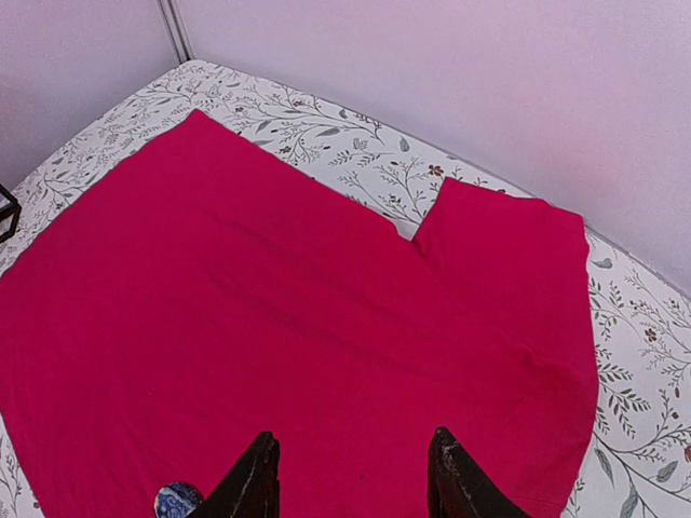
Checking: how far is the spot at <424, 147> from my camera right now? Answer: 43.4 cm
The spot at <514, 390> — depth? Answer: 26.0 cm
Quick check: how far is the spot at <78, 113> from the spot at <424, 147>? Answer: 68.2 cm
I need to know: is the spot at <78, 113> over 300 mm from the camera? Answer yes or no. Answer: yes
